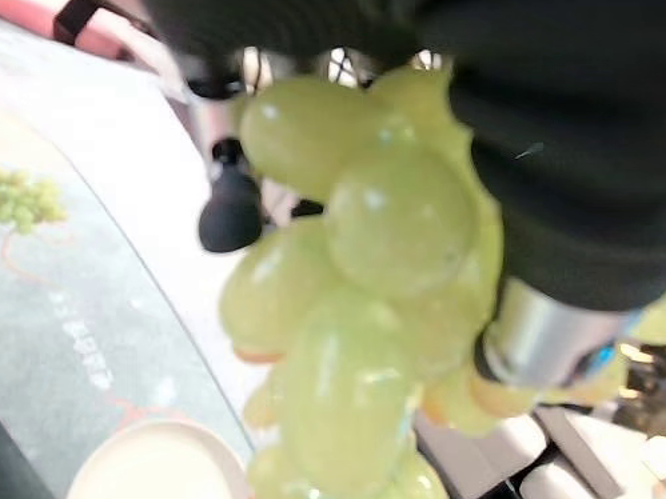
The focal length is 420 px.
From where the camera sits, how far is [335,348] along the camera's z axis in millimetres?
81

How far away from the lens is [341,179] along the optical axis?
86 millimetres

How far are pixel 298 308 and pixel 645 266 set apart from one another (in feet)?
0.20

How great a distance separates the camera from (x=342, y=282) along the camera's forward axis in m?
0.09

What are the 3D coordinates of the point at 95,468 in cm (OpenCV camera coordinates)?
(-22.8, 21.1, 39.1)

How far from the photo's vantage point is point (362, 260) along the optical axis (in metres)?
0.08

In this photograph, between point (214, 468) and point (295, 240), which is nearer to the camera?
point (295, 240)

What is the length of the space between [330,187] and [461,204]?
2.9 centimetres

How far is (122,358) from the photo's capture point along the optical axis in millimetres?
545

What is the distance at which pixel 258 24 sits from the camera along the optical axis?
73mm

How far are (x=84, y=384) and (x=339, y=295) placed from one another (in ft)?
1.70

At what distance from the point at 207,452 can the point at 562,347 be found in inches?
20.08

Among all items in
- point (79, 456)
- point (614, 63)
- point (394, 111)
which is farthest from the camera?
point (79, 456)

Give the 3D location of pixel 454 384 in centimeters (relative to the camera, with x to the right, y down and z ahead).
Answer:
(3.1, 3.5, 10.4)

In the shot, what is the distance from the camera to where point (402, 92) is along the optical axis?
0.09 meters

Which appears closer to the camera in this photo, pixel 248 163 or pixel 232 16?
pixel 232 16

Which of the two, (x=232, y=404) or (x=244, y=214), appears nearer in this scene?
(x=244, y=214)

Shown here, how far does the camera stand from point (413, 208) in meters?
0.07

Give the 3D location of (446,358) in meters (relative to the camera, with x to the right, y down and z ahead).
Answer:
(0.025, 0.024, 0.090)

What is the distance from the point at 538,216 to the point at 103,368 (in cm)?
57.9

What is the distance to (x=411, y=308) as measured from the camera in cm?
8.7

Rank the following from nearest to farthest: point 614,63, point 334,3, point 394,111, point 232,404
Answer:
point 614,63, point 334,3, point 394,111, point 232,404

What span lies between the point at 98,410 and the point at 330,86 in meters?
0.51
